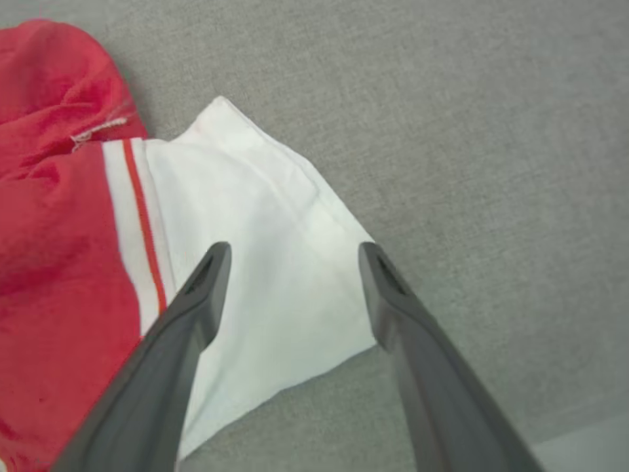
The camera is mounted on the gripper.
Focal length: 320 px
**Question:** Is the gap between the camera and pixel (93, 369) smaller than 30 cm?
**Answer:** Yes.

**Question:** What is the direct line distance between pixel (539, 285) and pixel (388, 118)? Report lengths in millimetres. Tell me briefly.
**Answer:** The 3D distance between pixel (539, 285) and pixel (388, 118) comes to 101 mm.

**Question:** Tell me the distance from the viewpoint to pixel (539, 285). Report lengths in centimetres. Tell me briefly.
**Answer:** Pixel (539, 285) lies at roughly 14.5 cm from the camera.

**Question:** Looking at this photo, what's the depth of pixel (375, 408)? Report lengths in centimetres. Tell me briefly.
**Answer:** In camera coordinates, pixel (375, 408) has a depth of 14.3 cm.

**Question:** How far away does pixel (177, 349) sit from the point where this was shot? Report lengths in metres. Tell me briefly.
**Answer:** Seen from the camera, pixel (177, 349) lies at a depth of 0.069 m.

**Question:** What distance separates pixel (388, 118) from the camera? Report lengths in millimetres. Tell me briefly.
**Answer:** The depth of pixel (388, 118) is 155 mm.

